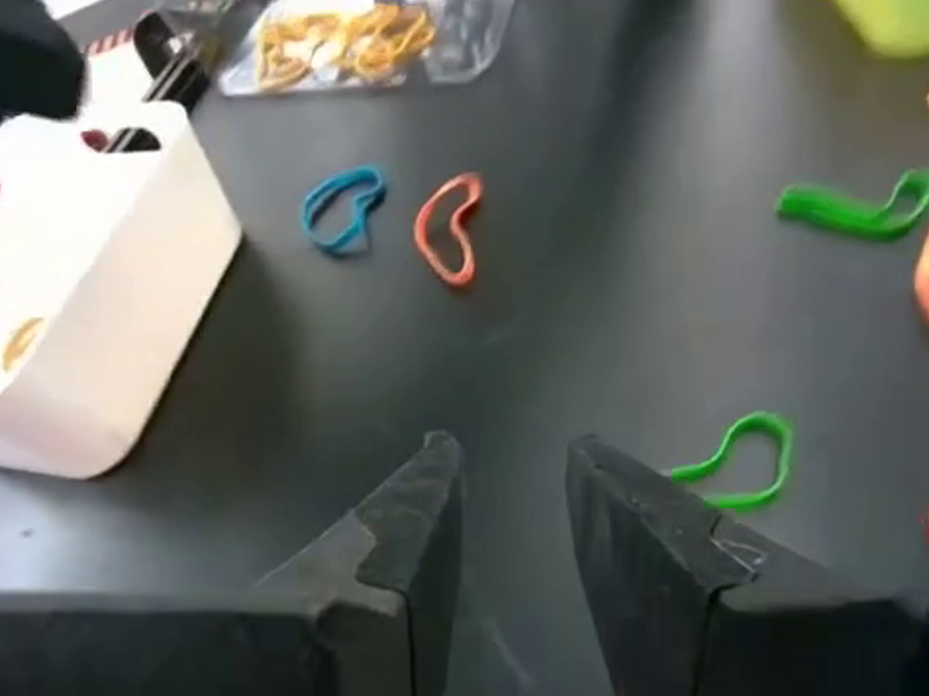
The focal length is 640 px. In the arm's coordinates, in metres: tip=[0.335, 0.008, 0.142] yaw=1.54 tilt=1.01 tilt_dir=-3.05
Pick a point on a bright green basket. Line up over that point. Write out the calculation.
Bright green basket: at (912, 22)
Spot straight below the gripper: (571, 649)
Error right in the picture ≈ 0.219 m
Error up in the picture ≈ 0.297 m
Picture right, in the arm's axes = (cos(yaw), sin(yaw)) = (cos(1.54), sin(1.54)) = (0.031, 1.000)
Picture up, in the arm's axes = (-sin(yaw), cos(yaw)) = (-1.000, 0.031)
Move = error right · picture right + error up · picture up = 0.219 · (0.031, 1.000) + 0.297 · (-1.000, 0.031) = (-0.290, 0.228) m
New position = tip + move = (0.335, 0.008) + (-0.290, 0.228) = (0.045, 0.236) m
Distance to move = √((-0.290)² + 0.228²) = 0.369 m
Lined up already (within 0.02 m)? 0.369 ≥ 0.02, so no
